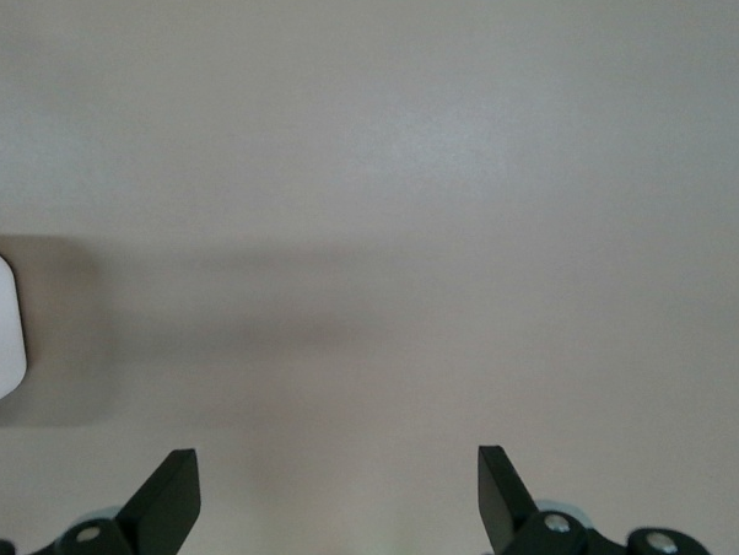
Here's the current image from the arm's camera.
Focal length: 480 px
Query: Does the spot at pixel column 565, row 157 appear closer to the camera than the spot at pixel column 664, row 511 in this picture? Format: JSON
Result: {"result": true}
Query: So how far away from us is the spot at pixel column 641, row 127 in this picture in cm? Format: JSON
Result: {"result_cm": 56.5}
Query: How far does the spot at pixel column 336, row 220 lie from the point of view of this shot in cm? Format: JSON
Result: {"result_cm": 58.6}
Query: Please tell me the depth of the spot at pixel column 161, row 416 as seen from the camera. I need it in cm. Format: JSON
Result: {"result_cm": 63.4}
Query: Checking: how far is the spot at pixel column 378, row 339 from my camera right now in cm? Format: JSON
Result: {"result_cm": 61.4}
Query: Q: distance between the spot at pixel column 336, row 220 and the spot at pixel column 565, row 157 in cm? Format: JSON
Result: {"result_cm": 28.6}
